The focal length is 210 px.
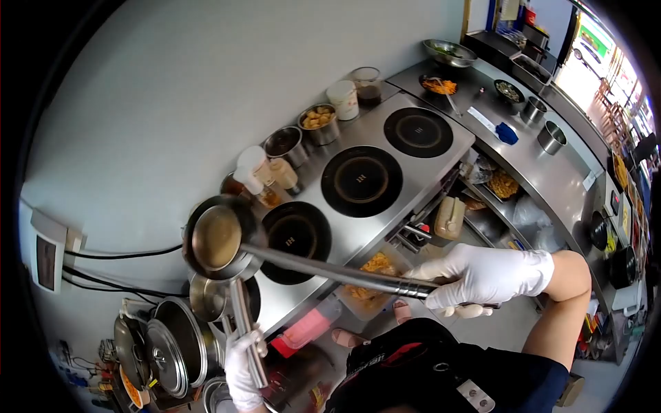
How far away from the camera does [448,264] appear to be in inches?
7.27

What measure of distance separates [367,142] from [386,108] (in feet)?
0.74

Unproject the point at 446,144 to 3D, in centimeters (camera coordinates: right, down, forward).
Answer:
(39.8, -28.3, 72.2)

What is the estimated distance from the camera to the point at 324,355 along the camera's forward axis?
3.736ft

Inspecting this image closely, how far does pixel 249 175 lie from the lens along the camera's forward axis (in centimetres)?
60.7

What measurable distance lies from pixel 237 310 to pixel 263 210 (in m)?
0.44

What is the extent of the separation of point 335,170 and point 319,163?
0.13 meters

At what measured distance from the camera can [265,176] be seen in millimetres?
740

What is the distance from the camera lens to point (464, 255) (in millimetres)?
174

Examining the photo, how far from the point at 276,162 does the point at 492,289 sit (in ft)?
1.99

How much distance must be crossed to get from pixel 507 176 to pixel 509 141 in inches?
7.21

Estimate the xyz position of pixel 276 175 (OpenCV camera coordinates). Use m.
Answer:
(-0.204, -0.128, 0.612)

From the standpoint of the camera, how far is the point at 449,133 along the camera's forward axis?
731 mm

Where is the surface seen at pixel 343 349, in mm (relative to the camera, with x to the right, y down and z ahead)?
(-1, 880, 1212)

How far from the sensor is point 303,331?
2.673 feet

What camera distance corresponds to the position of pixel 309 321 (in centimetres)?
82.0

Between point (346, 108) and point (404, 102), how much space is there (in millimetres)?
316

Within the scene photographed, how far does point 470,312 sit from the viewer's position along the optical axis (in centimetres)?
17.0
